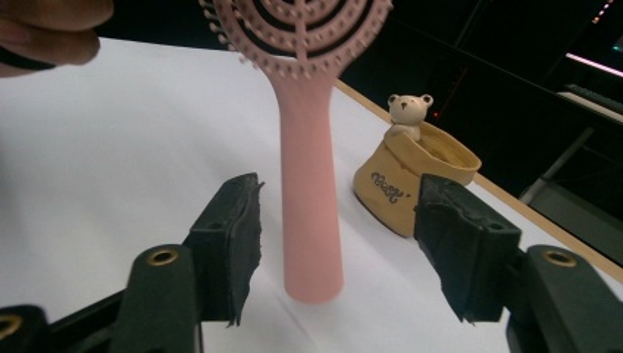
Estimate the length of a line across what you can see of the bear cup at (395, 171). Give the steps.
Actual span ≈ 9.9 cm
Edge pixels: (361, 203), (441, 129)
Span in the image = sqrt((441 - 361)^2 + (203 - 129)^2) = 109 px
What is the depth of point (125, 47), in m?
0.391
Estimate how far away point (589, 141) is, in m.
1.331
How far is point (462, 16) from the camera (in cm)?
166.8
